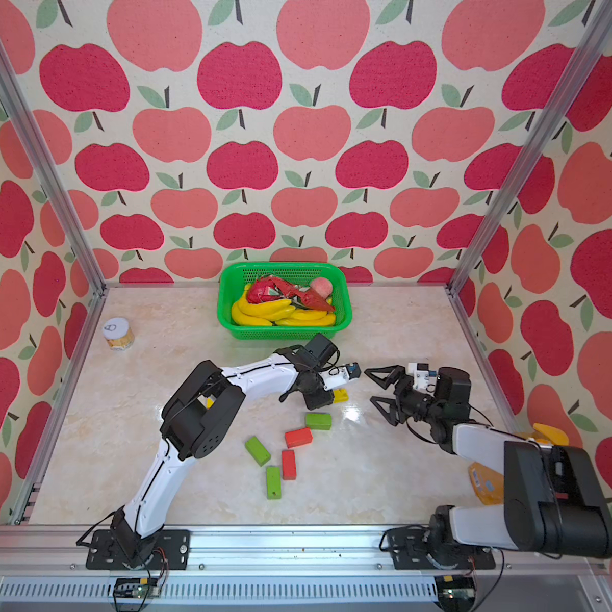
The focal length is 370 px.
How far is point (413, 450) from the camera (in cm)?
89.3
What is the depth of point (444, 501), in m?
0.827
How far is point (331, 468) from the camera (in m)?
0.861
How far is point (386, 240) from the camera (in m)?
1.153
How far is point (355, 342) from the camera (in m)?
1.095
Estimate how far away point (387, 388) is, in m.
0.813
